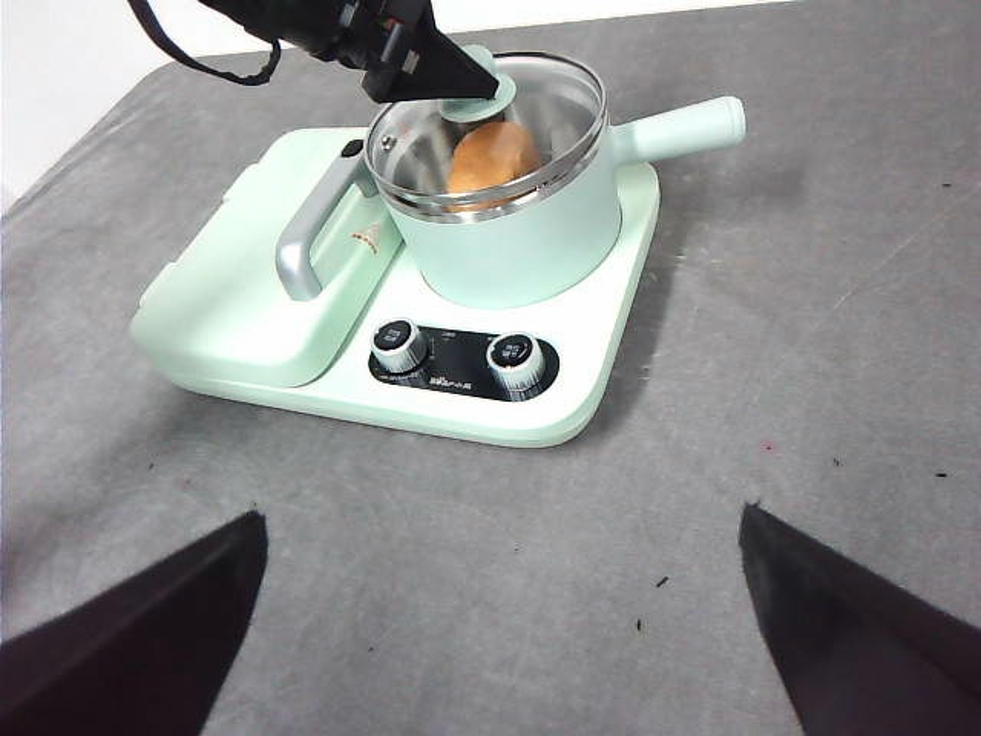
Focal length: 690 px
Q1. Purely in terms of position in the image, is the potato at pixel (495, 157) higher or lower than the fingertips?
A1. higher

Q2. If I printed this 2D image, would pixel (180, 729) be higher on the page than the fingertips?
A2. no

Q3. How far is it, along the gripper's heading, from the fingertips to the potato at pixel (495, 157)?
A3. 0.350 m

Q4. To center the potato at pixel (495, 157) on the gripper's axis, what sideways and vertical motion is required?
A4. 0.005 m left / 0.037 m up

